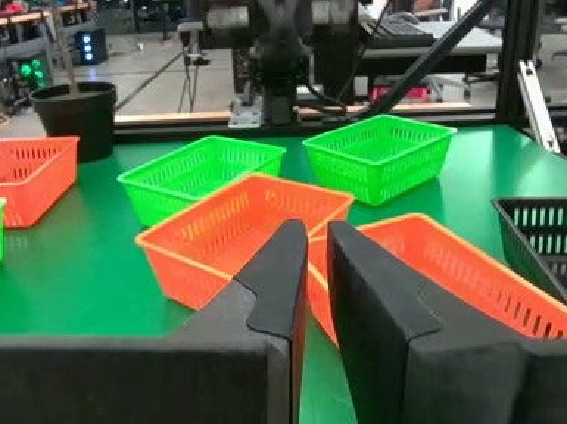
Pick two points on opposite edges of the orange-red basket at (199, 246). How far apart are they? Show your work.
True size ≈ 16.0 cm
Edge pixels: (157, 278), (317, 187)
Apparent size = √((317 − 157)² + (278 − 187)²) = 184 px
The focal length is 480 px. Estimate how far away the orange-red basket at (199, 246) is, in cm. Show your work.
Depth = focal length × true size / apparent size = 480 × 16.0 / 184 = 41.7 cm
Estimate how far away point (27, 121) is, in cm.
357.3
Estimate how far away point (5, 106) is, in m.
3.834
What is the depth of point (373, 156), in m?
0.647
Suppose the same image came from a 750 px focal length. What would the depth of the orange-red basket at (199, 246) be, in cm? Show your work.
Depth = focal length × true size / apparent size = 750 × 16.0 / 184 = 65.2 cm
